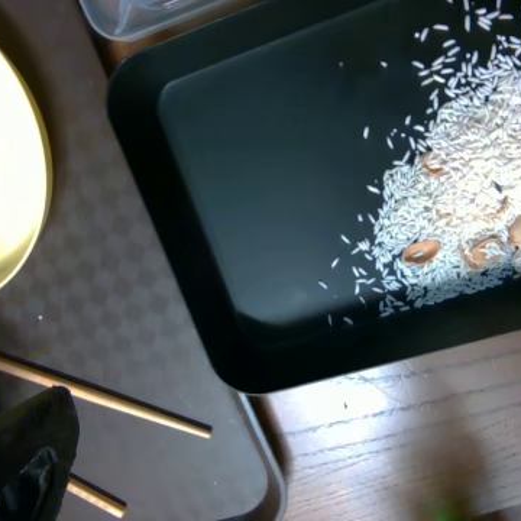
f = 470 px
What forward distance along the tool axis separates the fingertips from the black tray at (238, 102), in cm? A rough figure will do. 20
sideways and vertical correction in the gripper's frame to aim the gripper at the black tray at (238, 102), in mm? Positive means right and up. [-37, 43]
